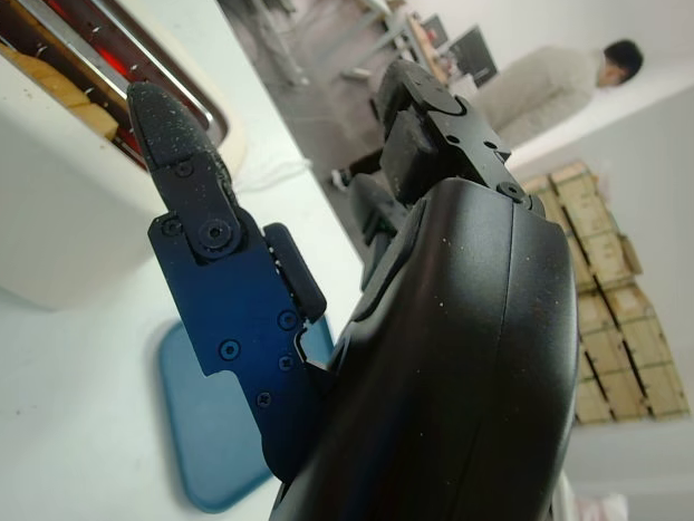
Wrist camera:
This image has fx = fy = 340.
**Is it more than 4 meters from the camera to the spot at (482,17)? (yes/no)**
no

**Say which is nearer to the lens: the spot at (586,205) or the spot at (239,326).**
the spot at (239,326)

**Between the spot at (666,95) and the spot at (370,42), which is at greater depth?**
the spot at (370,42)

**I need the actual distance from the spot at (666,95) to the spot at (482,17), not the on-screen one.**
around 1.50 meters

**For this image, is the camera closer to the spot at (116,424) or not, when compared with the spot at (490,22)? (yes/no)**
yes

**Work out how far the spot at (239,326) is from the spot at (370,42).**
around 3.52 meters

